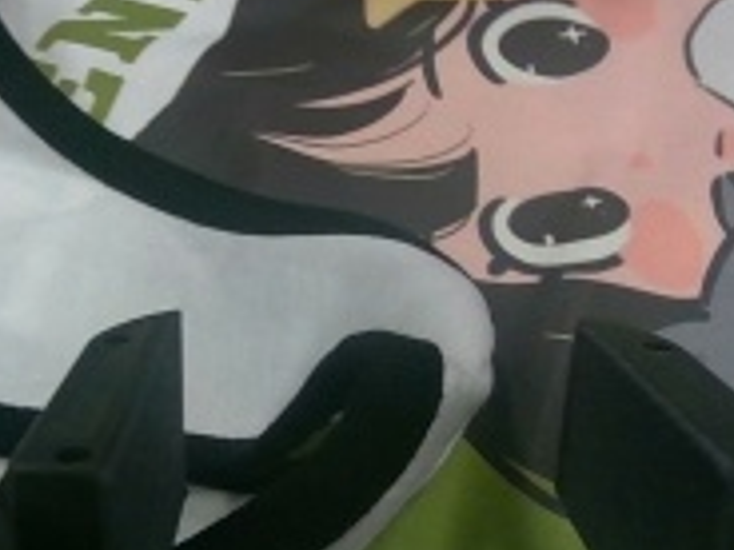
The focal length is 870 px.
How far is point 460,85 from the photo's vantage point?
0.166 m

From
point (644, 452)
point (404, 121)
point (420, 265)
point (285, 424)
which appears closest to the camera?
point (644, 452)

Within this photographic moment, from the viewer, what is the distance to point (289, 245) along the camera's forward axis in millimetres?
147

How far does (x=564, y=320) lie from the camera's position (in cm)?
13.5

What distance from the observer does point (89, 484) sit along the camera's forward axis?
6.5 centimetres

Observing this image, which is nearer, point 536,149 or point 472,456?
point 472,456

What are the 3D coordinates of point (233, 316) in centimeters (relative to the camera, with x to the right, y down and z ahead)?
(-2.2, 0.7, 14.1)

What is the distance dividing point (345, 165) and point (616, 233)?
47 millimetres

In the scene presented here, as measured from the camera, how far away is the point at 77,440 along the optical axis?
69mm

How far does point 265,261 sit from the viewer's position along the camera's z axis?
0.146 m

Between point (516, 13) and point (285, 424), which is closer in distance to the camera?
point (285, 424)

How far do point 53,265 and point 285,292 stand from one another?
0.042 m

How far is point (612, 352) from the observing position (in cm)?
8.9

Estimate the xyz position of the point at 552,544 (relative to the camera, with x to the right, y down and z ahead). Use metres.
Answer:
(0.024, 0.036, 0.115)

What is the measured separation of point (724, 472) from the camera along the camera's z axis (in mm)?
70

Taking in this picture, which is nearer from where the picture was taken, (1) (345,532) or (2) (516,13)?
(1) (345,532)

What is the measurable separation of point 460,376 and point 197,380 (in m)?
0.043

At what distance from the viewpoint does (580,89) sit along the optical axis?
0.163 m

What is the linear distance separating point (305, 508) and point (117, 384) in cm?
4.4

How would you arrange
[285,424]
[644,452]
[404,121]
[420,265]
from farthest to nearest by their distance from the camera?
[404,121]
[420,265]
[285,424]
[644,452]

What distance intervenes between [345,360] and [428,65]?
78 millimetres

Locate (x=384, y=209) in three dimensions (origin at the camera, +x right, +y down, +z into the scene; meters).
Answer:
(0.003, -0.011, 0.150)
